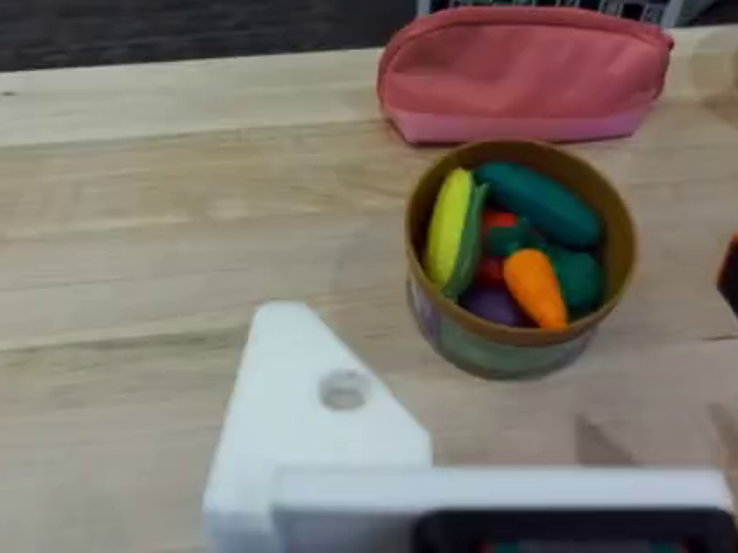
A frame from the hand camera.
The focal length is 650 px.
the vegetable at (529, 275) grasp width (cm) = 2.7
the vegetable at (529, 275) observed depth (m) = 0.391
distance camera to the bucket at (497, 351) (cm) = 39.9
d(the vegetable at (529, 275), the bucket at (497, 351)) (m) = 0.052
